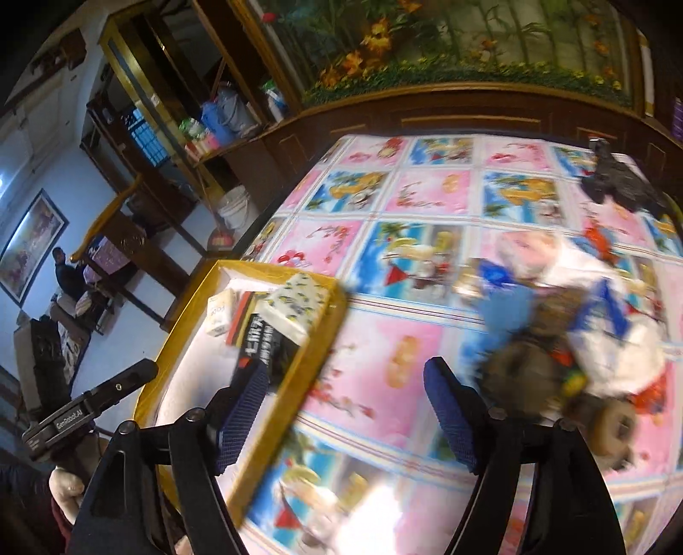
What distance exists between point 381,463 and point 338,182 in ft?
1.48

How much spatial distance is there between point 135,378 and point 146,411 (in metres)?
0.22

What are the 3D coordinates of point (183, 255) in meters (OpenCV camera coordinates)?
(-1.725, -0.395, 2.399)

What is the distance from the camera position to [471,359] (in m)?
0.21

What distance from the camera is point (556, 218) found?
0.25 meters

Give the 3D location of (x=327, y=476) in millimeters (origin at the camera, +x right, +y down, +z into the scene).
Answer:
(-17, 160, 190)

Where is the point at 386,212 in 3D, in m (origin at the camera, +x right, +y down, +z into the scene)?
(0.058, -0.116, 0.369)

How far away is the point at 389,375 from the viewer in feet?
0.75

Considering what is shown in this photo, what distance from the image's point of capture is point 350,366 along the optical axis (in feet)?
0.82

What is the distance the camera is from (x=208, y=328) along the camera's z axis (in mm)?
319

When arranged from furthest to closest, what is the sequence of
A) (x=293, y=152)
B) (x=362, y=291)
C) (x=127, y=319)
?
(x=127, y=319)
(x=293, y=152)
(x=362, y=291)

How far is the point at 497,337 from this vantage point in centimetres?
17.1

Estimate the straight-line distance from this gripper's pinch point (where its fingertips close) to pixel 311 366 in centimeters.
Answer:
12.4

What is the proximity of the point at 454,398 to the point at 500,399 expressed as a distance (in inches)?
3.29

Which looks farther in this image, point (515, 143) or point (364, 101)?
point (364, 101)

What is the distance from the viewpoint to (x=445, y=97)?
84.3 cm

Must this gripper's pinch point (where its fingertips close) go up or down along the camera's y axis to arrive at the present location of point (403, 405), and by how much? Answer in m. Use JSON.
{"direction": "down", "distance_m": 0.060}

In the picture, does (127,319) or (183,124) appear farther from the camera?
(127,319)

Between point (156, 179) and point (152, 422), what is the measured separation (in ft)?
11.95

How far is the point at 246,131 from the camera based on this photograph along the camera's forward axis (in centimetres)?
128.8

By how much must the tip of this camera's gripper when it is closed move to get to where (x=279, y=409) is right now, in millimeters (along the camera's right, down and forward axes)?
(-60, 67, 83)

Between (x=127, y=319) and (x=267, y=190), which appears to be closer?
(x=267, y=190)

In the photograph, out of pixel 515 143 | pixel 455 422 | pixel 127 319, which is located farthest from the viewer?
pixel 127 319

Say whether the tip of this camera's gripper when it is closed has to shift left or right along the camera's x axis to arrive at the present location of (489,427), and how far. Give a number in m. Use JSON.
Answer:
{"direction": "right", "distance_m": 0.045}

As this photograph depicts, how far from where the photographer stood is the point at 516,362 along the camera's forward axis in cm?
14.3

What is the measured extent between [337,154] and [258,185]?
4.096 feet

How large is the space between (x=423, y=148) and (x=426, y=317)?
1.256ft
